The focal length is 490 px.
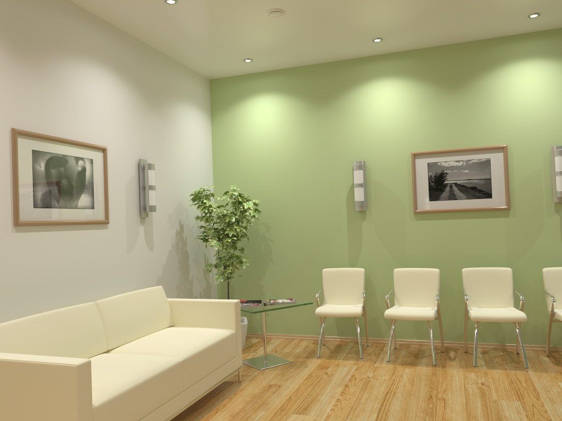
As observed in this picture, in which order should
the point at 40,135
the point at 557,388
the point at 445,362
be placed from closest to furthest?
the point at 40,135, the point at 557,388, the point at 445,362

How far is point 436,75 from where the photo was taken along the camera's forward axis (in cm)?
546

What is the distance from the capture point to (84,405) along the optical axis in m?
2.56

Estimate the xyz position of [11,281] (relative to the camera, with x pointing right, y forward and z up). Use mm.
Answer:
(-1883, 3398, -496)

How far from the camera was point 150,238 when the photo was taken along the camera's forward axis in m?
4.98

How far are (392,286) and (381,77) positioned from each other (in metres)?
2.43

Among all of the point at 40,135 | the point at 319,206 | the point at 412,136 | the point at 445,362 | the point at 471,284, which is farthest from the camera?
the point at 319,206

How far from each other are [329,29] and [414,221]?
229 centimetres

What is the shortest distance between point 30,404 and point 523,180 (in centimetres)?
486

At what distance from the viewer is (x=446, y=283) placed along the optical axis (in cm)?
540

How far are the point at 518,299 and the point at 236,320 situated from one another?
9.92 ft

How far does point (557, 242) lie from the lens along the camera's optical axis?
5.05 metres

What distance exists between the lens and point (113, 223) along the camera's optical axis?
175 inches

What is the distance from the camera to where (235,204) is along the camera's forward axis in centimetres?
563

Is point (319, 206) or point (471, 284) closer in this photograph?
point (471, 284)

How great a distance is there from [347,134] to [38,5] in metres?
3.42

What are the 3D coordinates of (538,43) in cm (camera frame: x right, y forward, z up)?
(271, 512, 176)

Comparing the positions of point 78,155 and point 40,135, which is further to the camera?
point 78,155

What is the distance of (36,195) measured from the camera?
3.63 meters

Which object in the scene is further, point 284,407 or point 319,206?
point 319,206

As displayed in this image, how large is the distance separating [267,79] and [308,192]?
5.00 ft

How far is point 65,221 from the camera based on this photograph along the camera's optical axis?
3863mm

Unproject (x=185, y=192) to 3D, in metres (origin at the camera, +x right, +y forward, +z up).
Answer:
(-1.11, 5.69, 0.21)
